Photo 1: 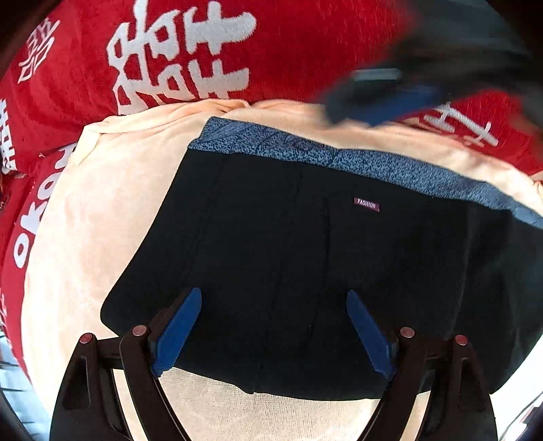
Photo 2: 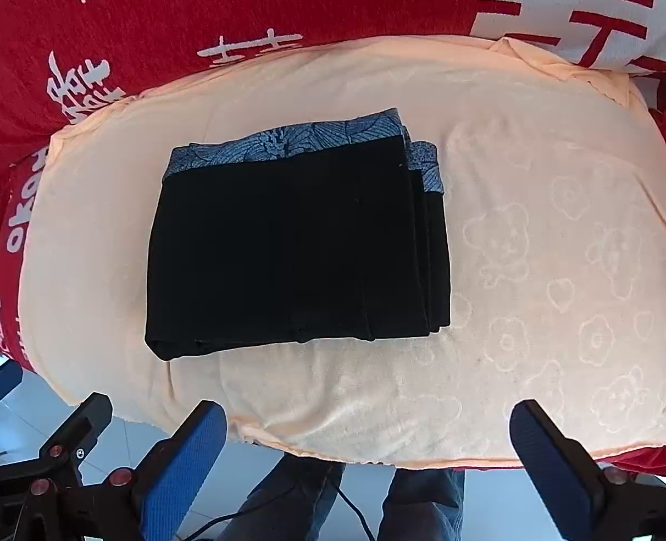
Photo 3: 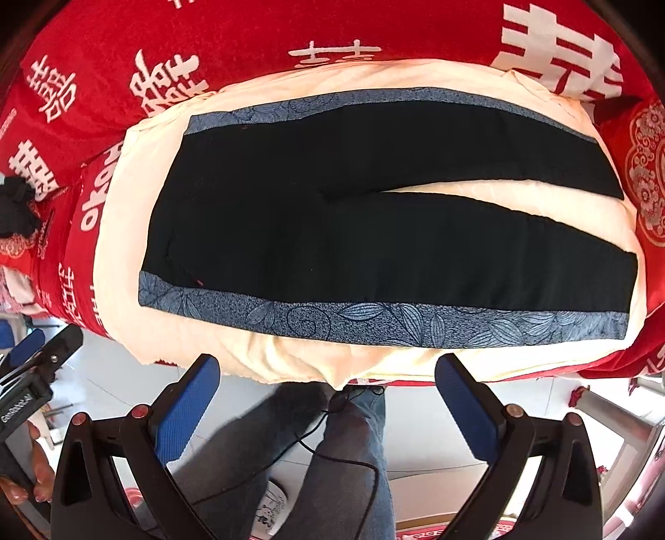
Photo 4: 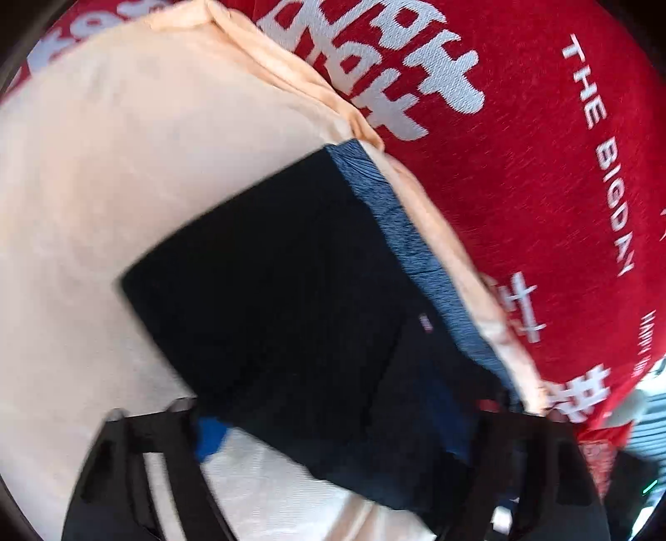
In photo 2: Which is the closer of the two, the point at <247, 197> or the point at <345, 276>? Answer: The point at <345, 276>
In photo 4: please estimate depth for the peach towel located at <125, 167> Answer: 11.9 cm
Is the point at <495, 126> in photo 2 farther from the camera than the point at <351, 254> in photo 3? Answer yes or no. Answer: Yes
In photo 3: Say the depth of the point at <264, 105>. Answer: 20.2 cm
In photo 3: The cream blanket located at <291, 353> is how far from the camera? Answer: 18.4 cm
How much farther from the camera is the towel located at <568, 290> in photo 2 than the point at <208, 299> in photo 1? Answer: 16.1 cm
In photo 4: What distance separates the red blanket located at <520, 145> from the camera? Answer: 16.2 cm
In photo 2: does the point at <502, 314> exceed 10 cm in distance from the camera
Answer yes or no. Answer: Yes
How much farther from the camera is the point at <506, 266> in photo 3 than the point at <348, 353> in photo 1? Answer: 6.0 cm
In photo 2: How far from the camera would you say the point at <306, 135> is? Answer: 29.7 cm
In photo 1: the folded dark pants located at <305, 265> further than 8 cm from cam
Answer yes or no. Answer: Yes
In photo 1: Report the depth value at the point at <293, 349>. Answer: 10.3 cm
